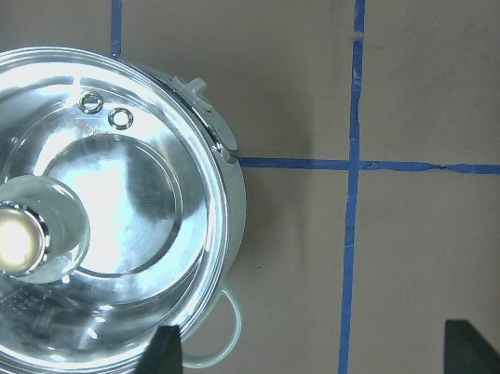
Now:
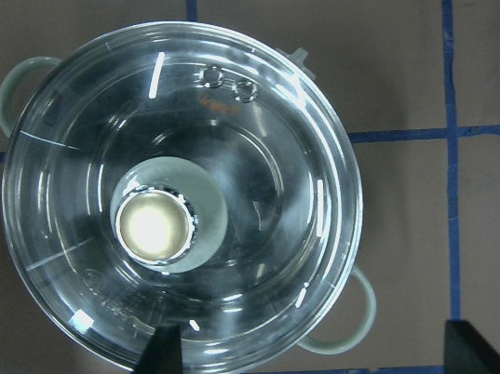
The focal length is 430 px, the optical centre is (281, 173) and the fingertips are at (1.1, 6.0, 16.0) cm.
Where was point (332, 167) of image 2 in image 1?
[210, 195]
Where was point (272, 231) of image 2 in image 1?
[168, 247]
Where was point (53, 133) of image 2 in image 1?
out of view
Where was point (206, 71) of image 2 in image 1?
[84, 97]
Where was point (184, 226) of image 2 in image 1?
[38, 244]
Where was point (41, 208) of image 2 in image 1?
out of view
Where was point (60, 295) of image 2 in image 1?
out of view
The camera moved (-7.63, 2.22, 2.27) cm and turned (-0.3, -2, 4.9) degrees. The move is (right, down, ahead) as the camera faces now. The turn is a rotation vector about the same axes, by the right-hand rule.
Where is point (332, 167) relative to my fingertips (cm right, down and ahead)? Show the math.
Same point in image 1: (210, 195)
Lens distortion: small
Without the rotation = (210, 195) rotated by (0.3, 2, -4.9) degrees = (227, 198)
Shift in x = 227 − 332 = -105 px
Pixels from centre = 227 − 281 = -54 px
Depth = (focal length × move right − pixels from centre × move ahead) ÷ shift = (430 × (-7.63) − (-54) × 2.27) ÷ (-105) = (-3280.9 − (-122.58)) ÷ (-105) = -3158.32 ÷ (-105) = 30.1 cm
Right of the camera = (x − centre x) × depth ÷ focal length = (332 − 281) × 30.1 ÷ 430 = 3.6 cm
Down from the camera = (y − centre y) × depth ÷ focal length = (167 − 173) × 30.1 ÷ 430 = -0.4 cm
From the fingertips = (right, down, depth) − fingertips = (3.6, -0.4, 30.1) − (1.1, 6.0, 16.0) = (2.5, -6.4, 14.1) cm
Would closing now pinch that exact spot? no
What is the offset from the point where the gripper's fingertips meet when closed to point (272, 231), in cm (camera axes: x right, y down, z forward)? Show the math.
Same point in image 1: (168, 247)
Lens distortion: small
Without the rotation = (168, 247) rotated by (0.3, 2, -4.9) degrees = (191, 253)
Shift in x = 191 − 272 = -81 px
Pixels from centre = 191 − 281 = -90 px
Depth = (focal length × move right − pixels from centre × move ahead) ÷ shift = (430 × (-7.63) − (-90) × 2.27) ÷ (-81) = (-3280.9 − (-204.3)) ÷ (-81) = -3076.6 ÷ (-81) = 38.0 cm
Right of the camera = (x − centre x) × depth ÷ focal length = (272 − 281) × 38.0 ÷ 430 = -0.8 cm
Down from the camera = (y − centre y) × depth ÷ focal length = (231 − 173) × 38.0 ÷ 430 = 5.1 cm
From the fingertips = (right, down, depth) − fingertips = (-0.8, 5.1, 38.0) − (1.1, 6.0, 16.0) = (-1.9, -0.9, 22.0) cm
Would closing now pinch that exact spot? no
